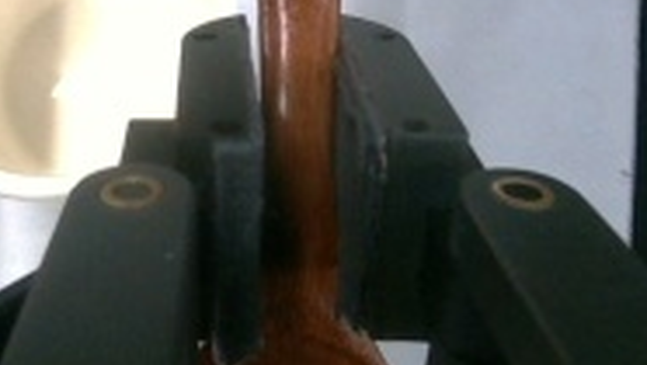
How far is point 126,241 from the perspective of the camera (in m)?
0.072

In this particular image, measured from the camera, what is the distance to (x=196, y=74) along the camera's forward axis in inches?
3.93

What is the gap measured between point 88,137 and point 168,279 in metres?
0.128

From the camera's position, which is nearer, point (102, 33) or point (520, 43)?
point (102, 33)

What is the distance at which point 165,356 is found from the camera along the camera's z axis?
2.34 inches

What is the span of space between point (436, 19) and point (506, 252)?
14.2cm

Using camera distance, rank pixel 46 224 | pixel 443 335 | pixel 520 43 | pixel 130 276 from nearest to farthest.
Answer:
pixel 130 276
pixel 443 335
pixel 46 224
pixel 520 43

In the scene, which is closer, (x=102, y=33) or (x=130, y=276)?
(x=130, y=276)

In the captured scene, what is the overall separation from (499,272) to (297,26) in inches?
1.76

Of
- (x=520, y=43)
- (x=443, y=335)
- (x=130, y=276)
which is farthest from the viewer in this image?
(x=520, y=43)

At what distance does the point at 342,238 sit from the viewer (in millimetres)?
100

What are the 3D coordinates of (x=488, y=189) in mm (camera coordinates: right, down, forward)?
(17, 1, 84)

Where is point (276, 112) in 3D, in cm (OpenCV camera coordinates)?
(-0.7, -0.9, 10.2)

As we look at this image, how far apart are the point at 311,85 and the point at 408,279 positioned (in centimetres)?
2.9

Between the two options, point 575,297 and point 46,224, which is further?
point 46,224

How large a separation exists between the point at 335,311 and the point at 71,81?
11.5 centimetres

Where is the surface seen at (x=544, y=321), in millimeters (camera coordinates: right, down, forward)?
(18, 11, 65)

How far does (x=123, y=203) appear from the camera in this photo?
79mm

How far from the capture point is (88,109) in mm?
187

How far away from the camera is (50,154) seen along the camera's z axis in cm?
18.0

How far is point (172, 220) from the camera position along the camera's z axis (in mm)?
76

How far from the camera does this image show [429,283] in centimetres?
9.2

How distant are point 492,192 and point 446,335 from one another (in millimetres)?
17
